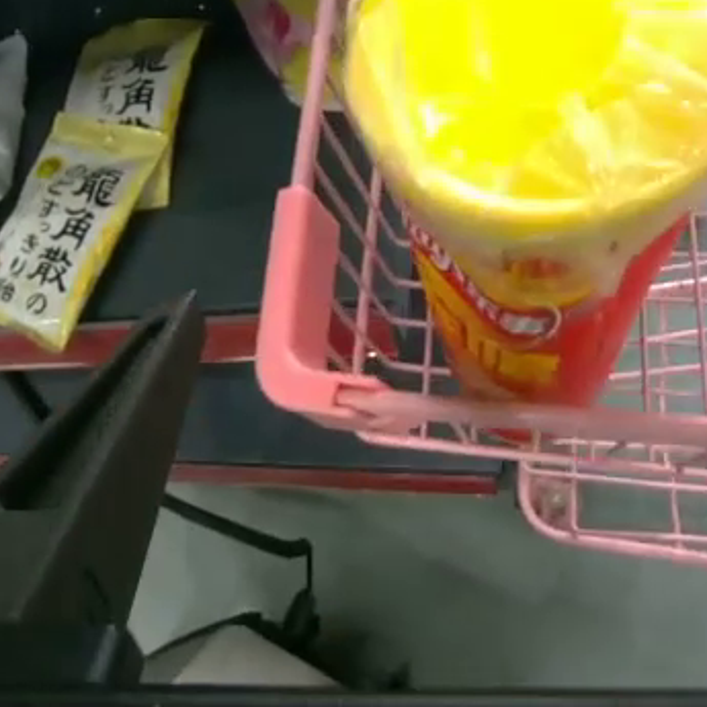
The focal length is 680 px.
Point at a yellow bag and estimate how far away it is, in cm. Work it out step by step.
Pixel: (48, 257)
Edge pixels: (11, 326), (114, 125)
Size in pixels = sqrt((114 - 11)^2 + (326 - 125)^2) = 226 px
Real size ≈ 18.5 cm
Distance = focal length * real size / size in pixels = 680 * 18.5 / 226 = 55.7 cm
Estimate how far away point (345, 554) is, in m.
0.944
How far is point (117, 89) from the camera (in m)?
0.581
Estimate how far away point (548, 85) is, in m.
0.103
